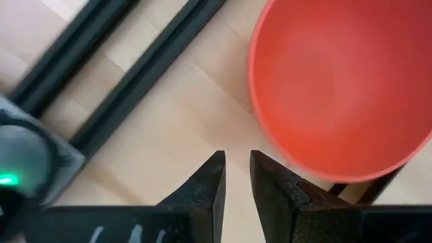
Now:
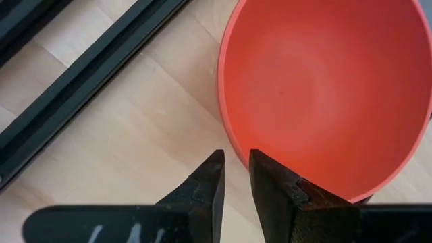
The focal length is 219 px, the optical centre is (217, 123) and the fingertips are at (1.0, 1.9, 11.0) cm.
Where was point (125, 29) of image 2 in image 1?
[170, 37]
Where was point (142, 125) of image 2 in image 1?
[185, 117]
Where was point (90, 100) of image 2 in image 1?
[141, 98]
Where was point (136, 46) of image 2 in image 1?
[178, 50]
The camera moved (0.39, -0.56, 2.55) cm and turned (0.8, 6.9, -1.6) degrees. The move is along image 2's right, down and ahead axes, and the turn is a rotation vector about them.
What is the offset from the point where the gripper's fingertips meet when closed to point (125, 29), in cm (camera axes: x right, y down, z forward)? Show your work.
Same point in image 1: (170, 37)
Lens distortion: small
Corrected for the turn = (170, 37) rotated by (-0.8, -6.9, 1.6) degrees = (144, 36)
Disparity in x = 144 - 125 = 19 px
Pixels from centre = 144 - 217 = -73 px
Depth = (focal length * move right - pixels from centre * move ahead) / disparity = (219 * 0.39 - (-73) * 2.55) / 19 = (85.41 - (-186.15)) / 19 = 271.56 / 19 = 14.3 cm
Right of the camera = (x - centre x) * depth / focal length = (125 - 217) * 14.3 / 219 = -6.0 cm
Down from the camera = (y - centre y) * depth / focal length = (29 - 123) * 14.3 / 219 = -6.1 cm
Offset = (right, down, depth) - fingertips = (-6.0, -6.1, 14.3) - (1.0, 1.9, 11.0) = (-7.0, -8.0, 3.3) cm
Would closing now pinch that exact spot? no
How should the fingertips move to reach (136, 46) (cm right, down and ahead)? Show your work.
Same point in image 1: (178, 50)
Lens distortion: small, but the shift is too small to rely on once the turn is undone
Depth by eye: about 14.1 cm
Right of the camera = (x - centre x) * depth / focal length = (136 - 217) * 14.1 / 219 = -5.2 cm
Down from the camera = (y - centre y) * depth / focal length = (46 - 123) * 14.1 / 219 = -5.0 cm
Offset = (right, down, depth) - fingertips = (-5.2, -5.0, 14.1) - (1.0, 1.9, 11.0) = (-6.2, -6.9, 3.1) cm
Would closing now pinch that exact spot? no
